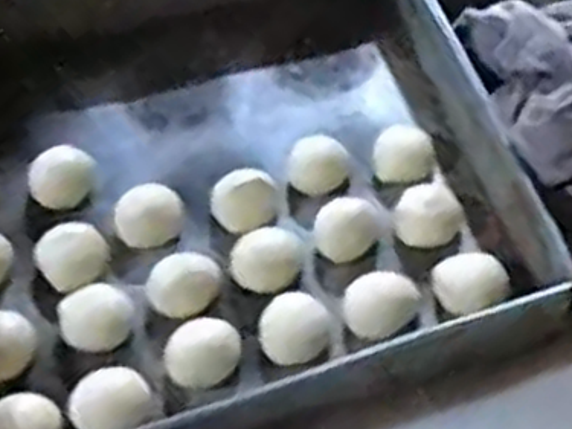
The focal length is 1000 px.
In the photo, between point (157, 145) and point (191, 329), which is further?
point (157, 145)

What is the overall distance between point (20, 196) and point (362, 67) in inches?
11.58

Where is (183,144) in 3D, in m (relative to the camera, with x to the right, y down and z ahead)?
(-0.082, -0.057, 0.823)

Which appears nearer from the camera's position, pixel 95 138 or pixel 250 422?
pixel 250 422

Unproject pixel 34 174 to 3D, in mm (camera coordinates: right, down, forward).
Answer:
(-186, -30, 770)

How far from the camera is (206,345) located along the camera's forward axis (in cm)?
68.5

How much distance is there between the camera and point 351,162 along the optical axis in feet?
2.548

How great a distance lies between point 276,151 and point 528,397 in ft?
0.940

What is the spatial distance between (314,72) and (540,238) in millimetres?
280

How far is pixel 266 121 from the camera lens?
820mm

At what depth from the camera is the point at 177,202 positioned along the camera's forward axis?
75.2 centimetres

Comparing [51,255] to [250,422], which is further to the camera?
[51,255]

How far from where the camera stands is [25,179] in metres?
0.780

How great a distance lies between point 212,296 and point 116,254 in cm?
8.2

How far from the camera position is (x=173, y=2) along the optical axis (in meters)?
0.879

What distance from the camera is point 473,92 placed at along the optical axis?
73.2 centimetres

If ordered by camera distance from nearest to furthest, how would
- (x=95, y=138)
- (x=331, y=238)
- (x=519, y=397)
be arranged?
1. (x=519, y=397)
2. (x=331, y=238)
3. (x=95, y=138)

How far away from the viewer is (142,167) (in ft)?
2.678

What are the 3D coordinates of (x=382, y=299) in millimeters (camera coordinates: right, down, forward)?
(66, 59, 687)

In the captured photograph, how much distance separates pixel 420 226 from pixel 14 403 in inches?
11.73

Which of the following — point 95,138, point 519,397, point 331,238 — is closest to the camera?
point 519,397

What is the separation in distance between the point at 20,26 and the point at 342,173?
0.299 metres

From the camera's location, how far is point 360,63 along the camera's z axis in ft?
2.790
